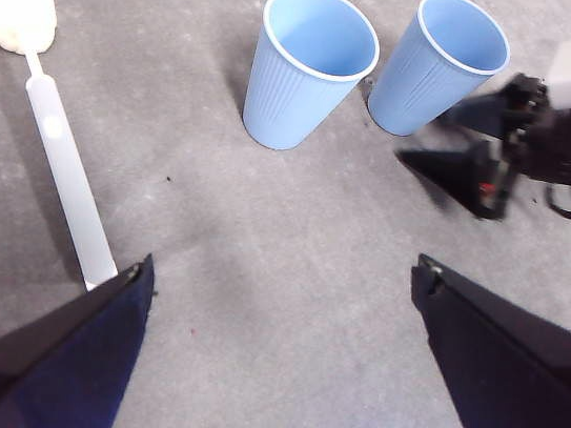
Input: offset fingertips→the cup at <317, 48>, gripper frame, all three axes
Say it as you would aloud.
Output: Right: three centimetres; up: three centimetres; forward: twenty-eight centimetres
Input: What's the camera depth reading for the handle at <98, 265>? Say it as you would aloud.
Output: Twenty-nine centimetres
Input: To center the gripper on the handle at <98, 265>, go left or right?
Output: Left
